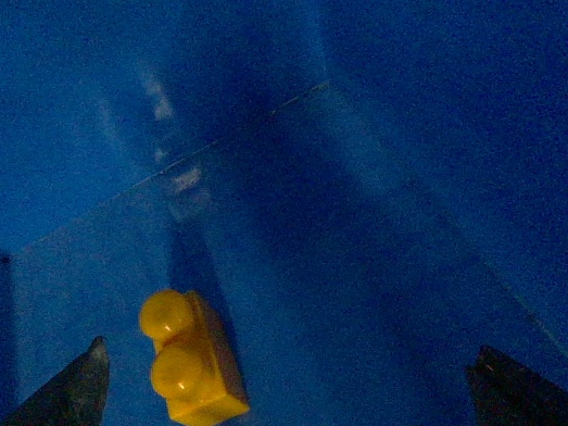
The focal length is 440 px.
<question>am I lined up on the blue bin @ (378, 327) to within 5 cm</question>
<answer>no</answer>
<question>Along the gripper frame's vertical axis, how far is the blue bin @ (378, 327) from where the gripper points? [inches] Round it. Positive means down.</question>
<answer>3</answer>
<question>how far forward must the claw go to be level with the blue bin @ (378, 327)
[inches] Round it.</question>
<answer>5</answer>
